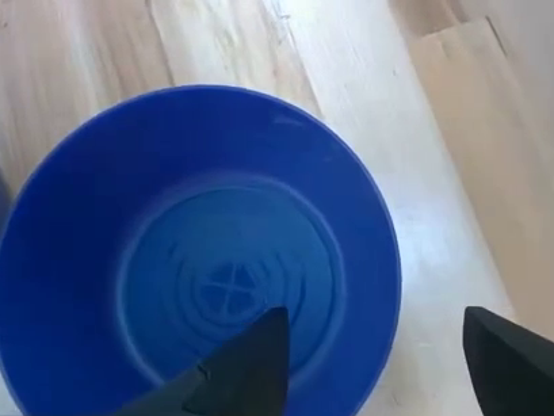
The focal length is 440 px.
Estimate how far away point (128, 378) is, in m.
0.158
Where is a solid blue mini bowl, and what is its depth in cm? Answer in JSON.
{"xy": [199, 216], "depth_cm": 17.3}
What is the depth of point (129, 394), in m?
0.154
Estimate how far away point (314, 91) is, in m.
0.187
